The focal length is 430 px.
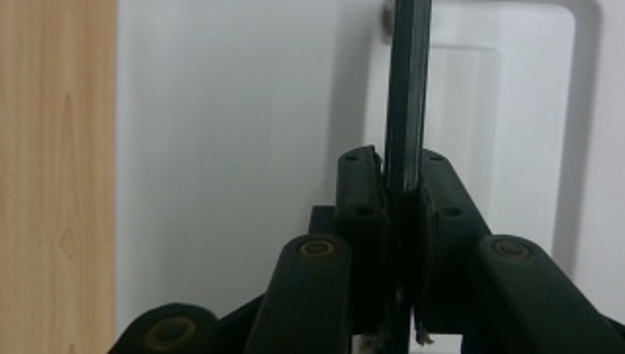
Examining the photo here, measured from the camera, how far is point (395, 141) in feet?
0.285

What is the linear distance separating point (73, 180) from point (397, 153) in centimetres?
28.5

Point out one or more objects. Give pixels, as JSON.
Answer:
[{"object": "thin black handle", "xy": [409, 83]}]

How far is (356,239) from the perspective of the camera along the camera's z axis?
80mm

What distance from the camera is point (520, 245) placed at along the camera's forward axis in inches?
2.81

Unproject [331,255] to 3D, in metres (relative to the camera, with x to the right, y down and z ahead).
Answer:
(0.003, 0.013, 0.073)

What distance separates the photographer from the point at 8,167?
12.38 inches

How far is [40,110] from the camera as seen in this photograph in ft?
1.002

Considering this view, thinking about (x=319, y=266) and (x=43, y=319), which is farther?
(x=43, y=319)

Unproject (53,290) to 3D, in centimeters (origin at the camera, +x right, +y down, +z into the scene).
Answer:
(-18.3, 8.0, 31.8)

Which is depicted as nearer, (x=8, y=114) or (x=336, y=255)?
(x=336, y=255)

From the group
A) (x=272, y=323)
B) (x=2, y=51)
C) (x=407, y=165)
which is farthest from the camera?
(x=2, y=51)

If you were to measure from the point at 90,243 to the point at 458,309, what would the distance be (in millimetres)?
295

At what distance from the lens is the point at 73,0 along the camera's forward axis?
293mm

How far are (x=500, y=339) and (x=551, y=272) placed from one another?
0.046 feet

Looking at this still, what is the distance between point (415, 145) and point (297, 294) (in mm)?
40

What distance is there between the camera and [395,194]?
0.288ft

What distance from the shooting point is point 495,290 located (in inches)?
2.46
